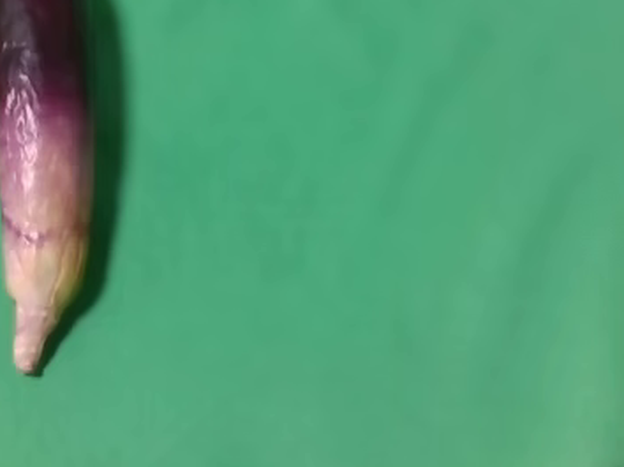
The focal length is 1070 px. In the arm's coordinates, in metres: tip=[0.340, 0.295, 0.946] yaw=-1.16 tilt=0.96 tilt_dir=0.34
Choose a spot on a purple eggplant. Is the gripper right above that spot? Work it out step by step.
Purple eggplant: at (36, 120)
Spot straight below the gripper: below the image
Gap right in the image ≈ -0.055 m
Gap up in the image ≈ 0.153 m
Image right, in the arm's axes = (cos(yaw), sin(yaw)) = (cos(-1.16), sin(-1.16)) = (0.399, -0.917)
Image up, in the arm's axes = (-sin(yaw), cos(yaw)) = (0.917, 0.399)
Move = gap right × image right + gap up × image up = -0.055 × (0.399, -0.917) + 0.153 × (0.917, 0.399) = (0.118, 0.111) m
Target = tip + move = (0.340, 0.295) + (0.118, 0.111) = (0.458, 0.406) m
Distance to move = √(0.118² + 0.111²) = 0.162 m
Lined up (within 0.02 m)? 0.162 ≥ 0.02, so no
